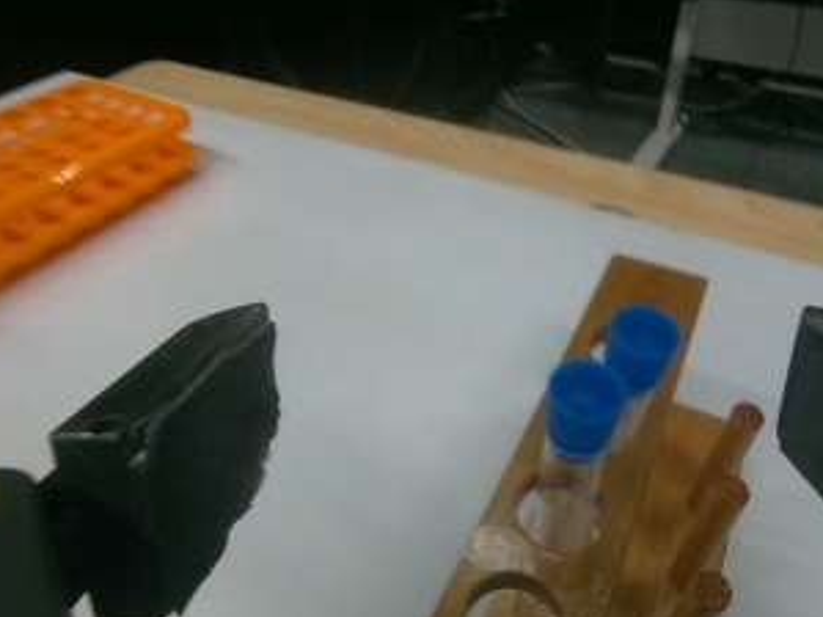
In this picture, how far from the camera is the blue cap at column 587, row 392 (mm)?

Approx. 127 mm

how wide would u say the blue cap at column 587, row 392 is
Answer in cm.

Approx. 1.4 cm

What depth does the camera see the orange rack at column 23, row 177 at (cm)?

Approx. 35.4 cm

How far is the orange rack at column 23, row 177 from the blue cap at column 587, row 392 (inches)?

Approx. 14.9 in

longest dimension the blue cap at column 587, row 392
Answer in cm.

Approx. 2.1 cm

